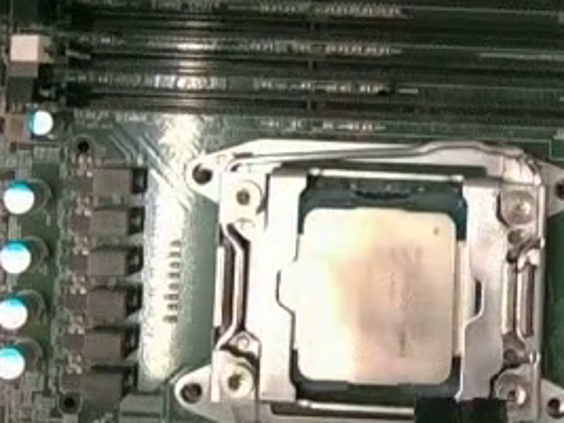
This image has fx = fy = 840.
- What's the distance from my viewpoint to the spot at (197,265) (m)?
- Around 0.225 m.
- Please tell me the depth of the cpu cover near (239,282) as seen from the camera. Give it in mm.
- Around 219 mm.
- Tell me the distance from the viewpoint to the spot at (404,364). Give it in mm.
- Around 211 mm.
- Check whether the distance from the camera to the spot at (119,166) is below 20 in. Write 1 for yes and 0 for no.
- 1
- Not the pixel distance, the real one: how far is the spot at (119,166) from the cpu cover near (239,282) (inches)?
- Around 1.7 in.
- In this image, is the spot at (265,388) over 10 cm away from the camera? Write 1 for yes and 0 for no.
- 1
